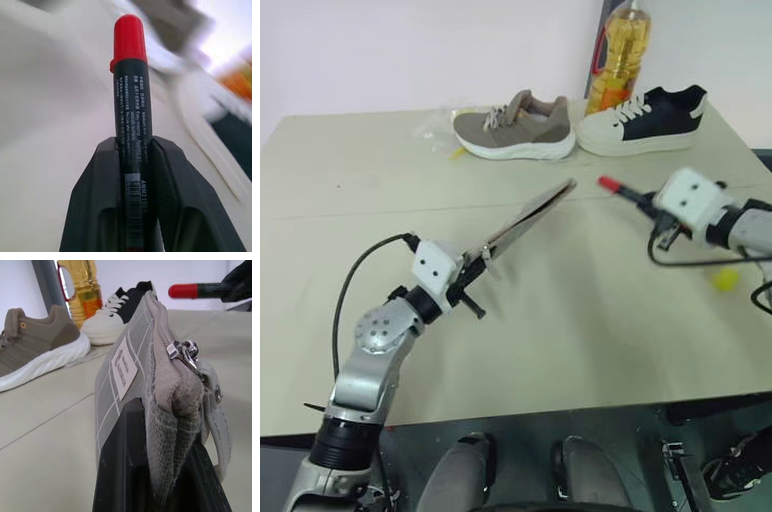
how much deeper in the frame is the red marker @ (131, 105) than the point at (168, 189)
(in centimetres) Reply in plain English. It's 2.3 cm deeper.
If I'm looking through this camera, how far away is the point at (145, 102)? (in centimetres) Reply in plain English. The camera is 9.1 cm from the point at (145, 102).
Please tell me the depth of the point at (154, 195) as seen from the camera. (in centimetres) Reply in plain English. 7.8 cm or so.
Find the distance between the point at (201, 135) and the camera. (in centimetres) Reply in plain English. Somewhere near 36.3 cm.
What distance separates the red marker @ (131, 105) from the point at (147, 195)? (in centimetres) Reply in plain English. Just about 3.7 cm.
The point at (205, 112) or the point at (146, 192), farther from camera? Reply in plain English. The point at (205, 112) is further.
Estimate the true distance between the point at (145, 102) and the point at (205, 112). (in centimetres) Reply in plain English. Close to 28.8 cm.
Tell me the distance between the camera and the point at (147, 195). (in centimetres) Reply in plain English. Approximately 7.7 cm.
